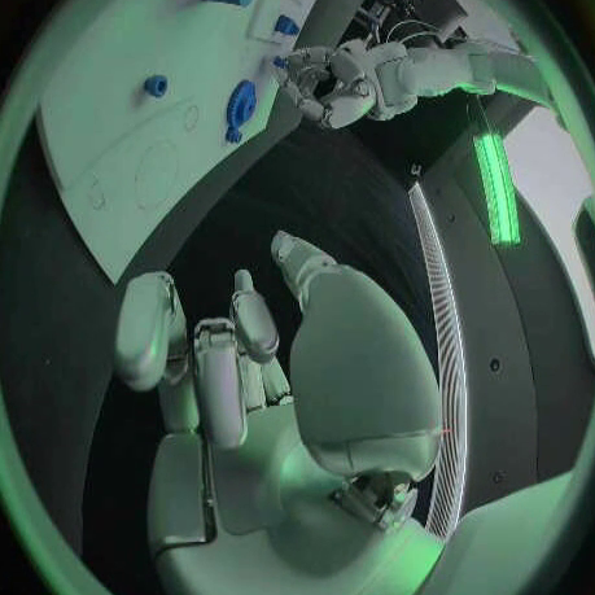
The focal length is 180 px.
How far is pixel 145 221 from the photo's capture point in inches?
5.74

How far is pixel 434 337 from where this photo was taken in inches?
42.78

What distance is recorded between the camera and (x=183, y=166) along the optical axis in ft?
0.541

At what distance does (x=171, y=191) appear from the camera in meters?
0.167

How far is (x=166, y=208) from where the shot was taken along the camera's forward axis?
17.2cm

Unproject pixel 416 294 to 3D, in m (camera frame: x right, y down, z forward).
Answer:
(0.860, -0.018, 1.085)

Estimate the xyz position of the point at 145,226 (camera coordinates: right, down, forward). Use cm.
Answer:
(-17.5, -6.7, 14.9)

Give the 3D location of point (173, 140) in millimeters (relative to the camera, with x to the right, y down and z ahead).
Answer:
(-131, -133, 127)

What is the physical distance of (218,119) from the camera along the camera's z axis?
0.175 meters

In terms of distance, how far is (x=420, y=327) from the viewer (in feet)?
3.257

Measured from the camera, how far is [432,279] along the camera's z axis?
4.334ft

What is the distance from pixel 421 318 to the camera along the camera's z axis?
1037 millimetres

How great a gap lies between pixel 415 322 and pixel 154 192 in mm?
1251

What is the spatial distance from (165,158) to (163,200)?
0.044 meters
